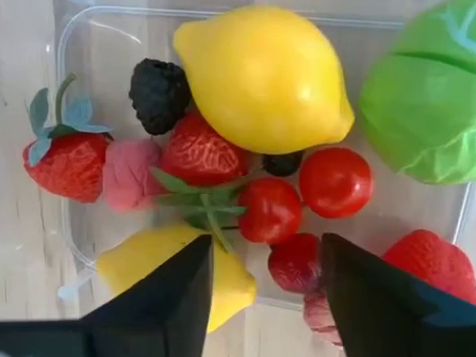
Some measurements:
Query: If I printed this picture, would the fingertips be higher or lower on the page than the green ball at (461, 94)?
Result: lower
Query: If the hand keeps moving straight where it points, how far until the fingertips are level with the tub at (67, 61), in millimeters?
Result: 63
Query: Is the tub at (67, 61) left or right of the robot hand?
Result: left
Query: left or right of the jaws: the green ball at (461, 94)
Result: right
